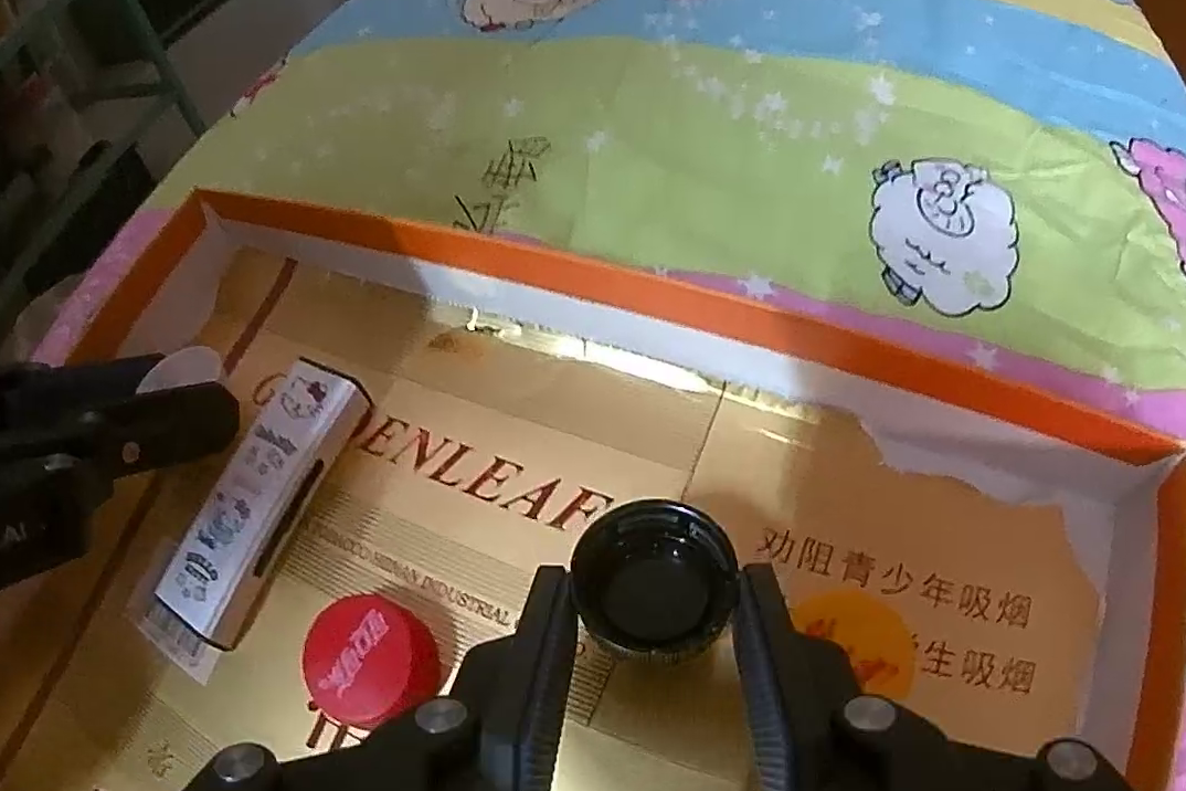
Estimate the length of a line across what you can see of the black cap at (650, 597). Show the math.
Actual span ≈ 2.9 cm
Edges: (641, 657), (666, 501)
Span in pixels = √((666 − 641)² + (657 − 501)²) = 158 px
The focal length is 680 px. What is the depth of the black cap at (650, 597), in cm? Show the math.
Distance from the camera = focal length × actual span ÷ span in pixels = 680 × 2.9 ÷ 158 = 12.5 cm
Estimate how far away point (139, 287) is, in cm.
17.4
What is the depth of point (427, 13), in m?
0.307
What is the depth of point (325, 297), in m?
0.194
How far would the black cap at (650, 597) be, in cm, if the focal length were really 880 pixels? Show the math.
Distance from the camera = focal length × actual span ÷ span in pixels = 880 × 2.9 ÷ 158 = 16.2 cm
